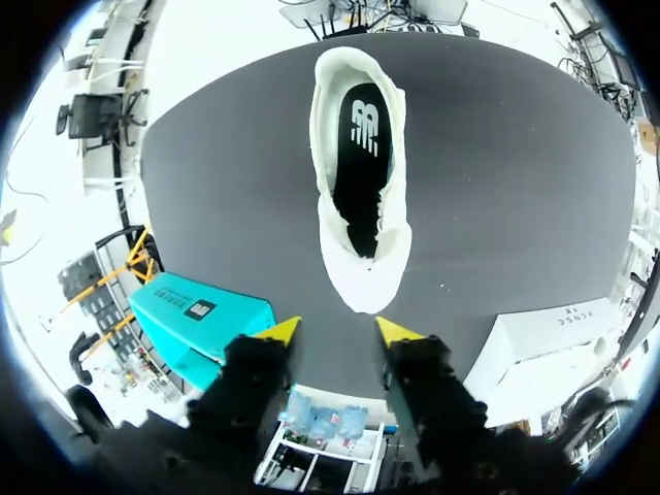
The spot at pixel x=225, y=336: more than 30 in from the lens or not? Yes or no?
no
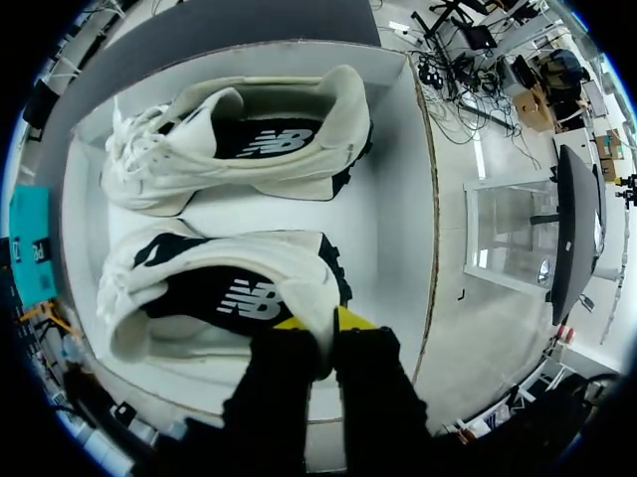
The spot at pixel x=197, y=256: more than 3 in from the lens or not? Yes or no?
yes
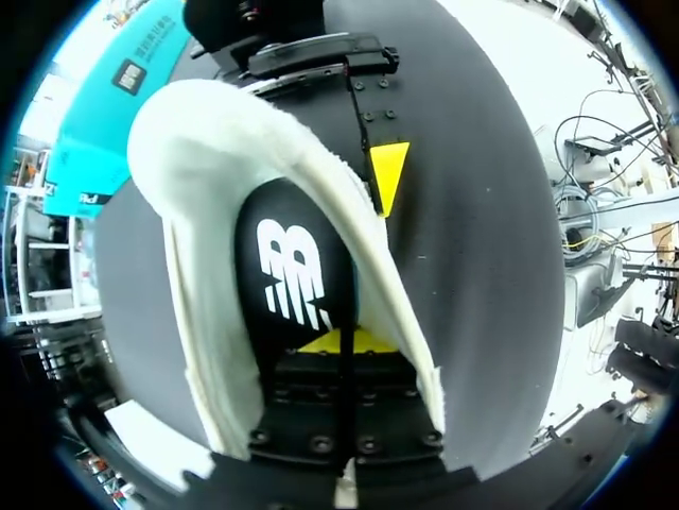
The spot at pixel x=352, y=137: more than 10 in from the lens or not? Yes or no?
no
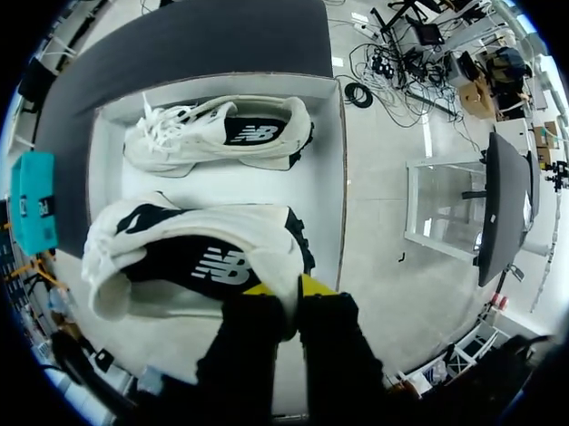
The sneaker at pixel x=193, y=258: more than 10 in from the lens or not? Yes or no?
no
